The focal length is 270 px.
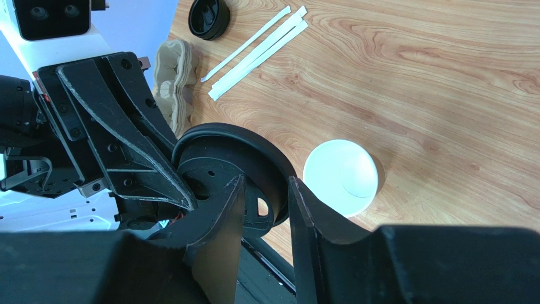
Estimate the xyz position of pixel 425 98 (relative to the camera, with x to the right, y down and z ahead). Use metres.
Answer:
(0.199, -0.066, 0.339)

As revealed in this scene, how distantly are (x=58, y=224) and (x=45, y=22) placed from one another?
0.38m

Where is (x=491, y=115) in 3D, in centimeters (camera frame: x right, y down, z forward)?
(25.0, -3.9, 30.0)

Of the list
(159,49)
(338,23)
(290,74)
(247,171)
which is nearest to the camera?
(247,171)

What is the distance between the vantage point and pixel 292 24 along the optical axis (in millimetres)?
459

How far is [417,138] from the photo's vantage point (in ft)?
1.13

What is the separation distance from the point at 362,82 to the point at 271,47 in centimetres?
18.2

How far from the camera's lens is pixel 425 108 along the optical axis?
0.34 meters

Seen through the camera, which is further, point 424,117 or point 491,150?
point 424,117

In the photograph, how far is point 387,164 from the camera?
1.195 feet

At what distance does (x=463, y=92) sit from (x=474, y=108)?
0.075 feet

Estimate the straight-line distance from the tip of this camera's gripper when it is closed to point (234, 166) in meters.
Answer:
0.02

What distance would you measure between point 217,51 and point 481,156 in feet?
1.61

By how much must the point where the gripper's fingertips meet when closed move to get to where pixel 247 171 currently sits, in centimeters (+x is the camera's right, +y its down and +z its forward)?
(-1.1, -0.6, 0.6)

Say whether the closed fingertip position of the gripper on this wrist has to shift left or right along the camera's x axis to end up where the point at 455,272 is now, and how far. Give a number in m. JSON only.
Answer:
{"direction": "right", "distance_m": 0.022}

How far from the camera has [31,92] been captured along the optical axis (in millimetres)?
230

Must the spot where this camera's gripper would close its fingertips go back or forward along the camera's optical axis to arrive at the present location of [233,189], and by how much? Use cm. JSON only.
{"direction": "back", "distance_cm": 3.0}

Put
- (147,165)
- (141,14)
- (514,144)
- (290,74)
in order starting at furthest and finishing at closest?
(141,14) > (290,74) > (514,144) > (147,165)

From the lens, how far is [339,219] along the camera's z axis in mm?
87

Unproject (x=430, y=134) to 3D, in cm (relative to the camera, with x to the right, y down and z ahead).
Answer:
(20.3, -2.0, 33.5)

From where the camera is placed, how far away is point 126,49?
0.70 metres

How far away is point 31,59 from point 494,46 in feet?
1.41

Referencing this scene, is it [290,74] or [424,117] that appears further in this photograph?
[290,74]

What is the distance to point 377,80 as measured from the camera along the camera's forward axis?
376 mm

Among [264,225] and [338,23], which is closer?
[264,225]

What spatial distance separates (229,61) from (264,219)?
1.468 ft

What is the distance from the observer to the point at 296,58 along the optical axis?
0.46 m
